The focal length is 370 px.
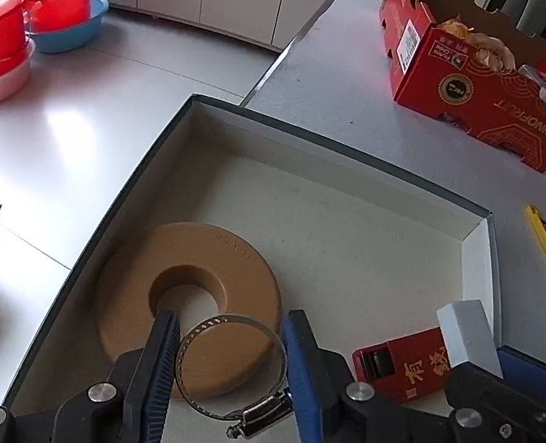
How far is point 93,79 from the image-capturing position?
1053mm

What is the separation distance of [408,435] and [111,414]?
6.5 centimetres

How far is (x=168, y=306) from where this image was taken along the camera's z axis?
166mm

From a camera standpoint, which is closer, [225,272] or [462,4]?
[225,272]

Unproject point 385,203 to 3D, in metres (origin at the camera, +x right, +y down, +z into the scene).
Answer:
(0.073, -0.012, 0.236)

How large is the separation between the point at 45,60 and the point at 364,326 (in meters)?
1.395

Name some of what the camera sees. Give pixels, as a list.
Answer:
- tan ring (188, 300)

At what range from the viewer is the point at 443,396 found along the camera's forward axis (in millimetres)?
174

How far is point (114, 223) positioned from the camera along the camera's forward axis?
0.155 m

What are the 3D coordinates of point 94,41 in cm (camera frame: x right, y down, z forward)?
(-65.9, -69.5, 117.7)

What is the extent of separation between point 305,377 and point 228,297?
78mm

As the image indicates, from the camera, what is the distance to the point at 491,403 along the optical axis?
0.101 meters

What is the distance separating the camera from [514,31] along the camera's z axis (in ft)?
1.370

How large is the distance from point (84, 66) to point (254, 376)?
1279mm

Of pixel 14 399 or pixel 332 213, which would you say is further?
pixel 332 213

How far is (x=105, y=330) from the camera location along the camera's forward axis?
0.140 metres

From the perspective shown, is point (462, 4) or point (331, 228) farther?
point (462, 4)

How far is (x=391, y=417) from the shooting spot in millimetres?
70
